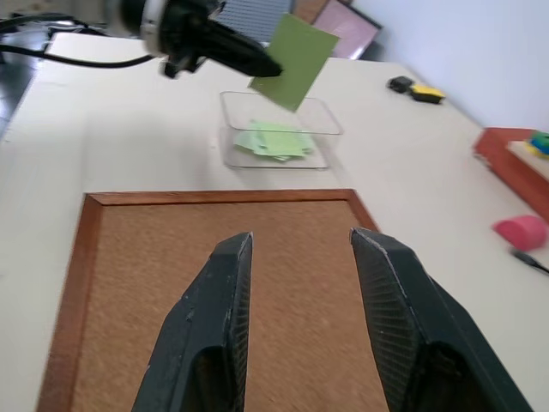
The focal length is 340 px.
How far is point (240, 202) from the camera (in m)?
0.35
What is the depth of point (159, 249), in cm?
29.0
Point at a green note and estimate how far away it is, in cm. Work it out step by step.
Position in the image: (302, 47)
Opposite edges: (273, 102), (311, 26)
Apparent size = √((311 − 273)² + (102 − 26)²) = 85 px
Physical size ≈ 7.3 cm
Distance = focal length × physical size ÷ apparent size = 340 × 7.3 ÷ 85 = 29.2 cm
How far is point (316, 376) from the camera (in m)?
0.24
